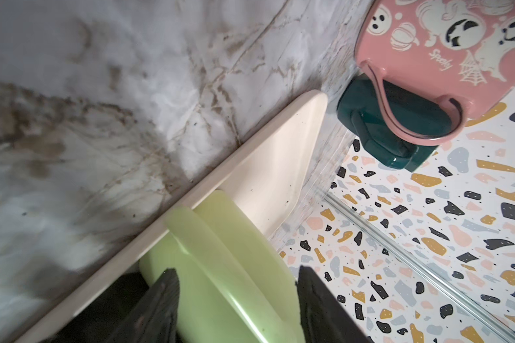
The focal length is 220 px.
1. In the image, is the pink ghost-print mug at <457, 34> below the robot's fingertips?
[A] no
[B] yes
A
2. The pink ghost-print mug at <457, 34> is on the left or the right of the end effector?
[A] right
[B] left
A
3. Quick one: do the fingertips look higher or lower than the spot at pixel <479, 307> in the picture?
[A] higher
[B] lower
A
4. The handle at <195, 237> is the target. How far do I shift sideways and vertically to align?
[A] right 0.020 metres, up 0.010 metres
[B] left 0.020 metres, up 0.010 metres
B
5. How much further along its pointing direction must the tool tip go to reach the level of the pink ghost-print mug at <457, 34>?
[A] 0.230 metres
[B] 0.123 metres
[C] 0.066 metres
B
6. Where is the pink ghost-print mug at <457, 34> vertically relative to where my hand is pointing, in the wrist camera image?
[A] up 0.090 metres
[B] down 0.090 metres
A
